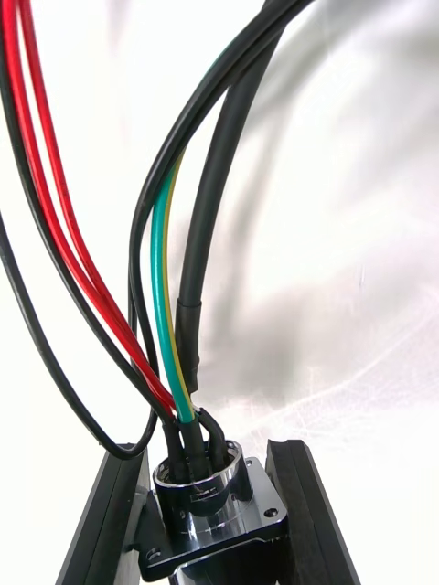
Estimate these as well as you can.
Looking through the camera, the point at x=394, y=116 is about 8.7 cm away.
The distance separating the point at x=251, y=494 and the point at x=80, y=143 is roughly 10.6 cm.
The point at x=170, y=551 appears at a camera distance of 7.9 cm.
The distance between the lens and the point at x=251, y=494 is 8.9 cm.
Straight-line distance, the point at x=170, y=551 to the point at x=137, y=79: 11.5 cm.
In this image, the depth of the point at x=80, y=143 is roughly 10.2 cm.
